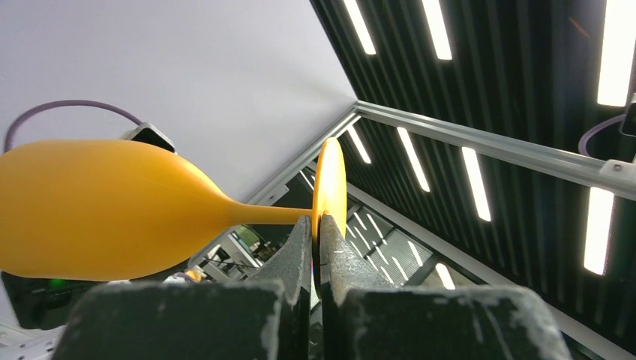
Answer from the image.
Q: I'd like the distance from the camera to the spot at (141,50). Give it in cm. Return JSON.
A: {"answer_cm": 60.7}
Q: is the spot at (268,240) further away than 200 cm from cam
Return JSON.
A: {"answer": false}
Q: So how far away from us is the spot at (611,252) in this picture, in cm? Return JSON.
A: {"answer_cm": 212.7}
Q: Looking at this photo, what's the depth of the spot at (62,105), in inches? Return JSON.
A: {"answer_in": 22.6}
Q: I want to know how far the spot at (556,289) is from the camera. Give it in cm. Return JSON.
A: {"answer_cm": 282.8}
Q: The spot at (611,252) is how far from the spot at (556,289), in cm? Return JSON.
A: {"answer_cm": 86.6}
